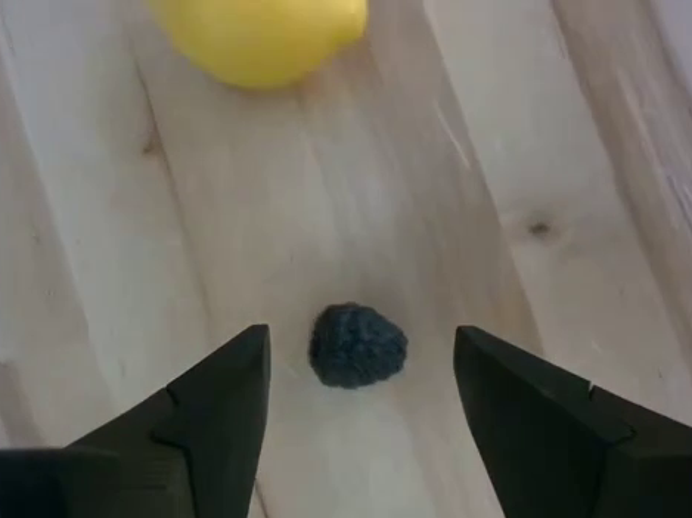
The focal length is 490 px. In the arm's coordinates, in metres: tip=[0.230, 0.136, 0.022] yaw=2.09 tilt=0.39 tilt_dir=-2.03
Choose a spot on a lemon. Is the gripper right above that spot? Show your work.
Lemon: at (258, 36)
Going straight down, the gripper lands at: (385, 332)
Error right in the picture ≈ -0.029 m
Error up in the picture ≈ 0.074 m
Picture right, in the arm's axes = (cos(yaw), sin(yaw)) = (cos(2.09), sin(2.09)) = (-0.496, 0.868)
Picture up, in the arm's axes = (-sin(yaw), cos(yaw)) = (-0.868, -0.496)
Move = error right × picture right + error up × picture up = -0.029 × (-0.496, 0.868) + 0.074 × (-0.868, -0.496) = (-0.050, -0.062) m
New position = tip + move = (0.230, 0.136) + (-0.050, -0.062) = (0.180, 0.074) m
Distance to move = √((-0.050)² + (-0.062)²) = 0.080 m
Lined up (within 0.02 m)? 0.080 ≥ 0.02, so no
